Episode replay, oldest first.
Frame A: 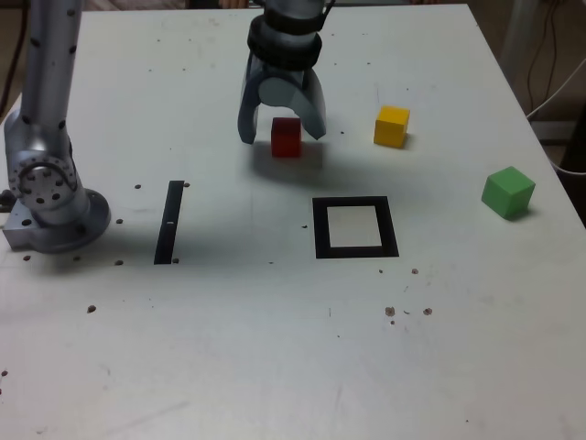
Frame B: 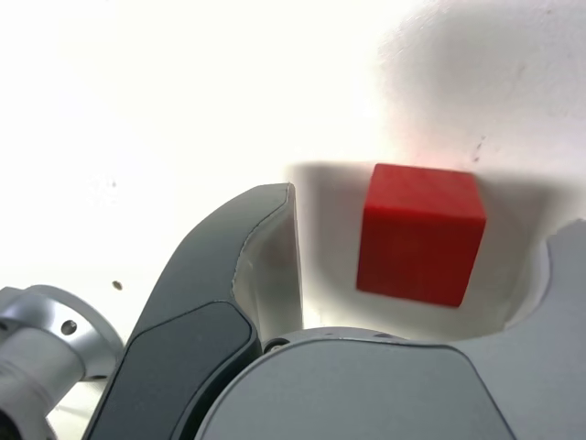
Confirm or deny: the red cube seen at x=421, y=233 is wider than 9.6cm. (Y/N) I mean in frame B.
N
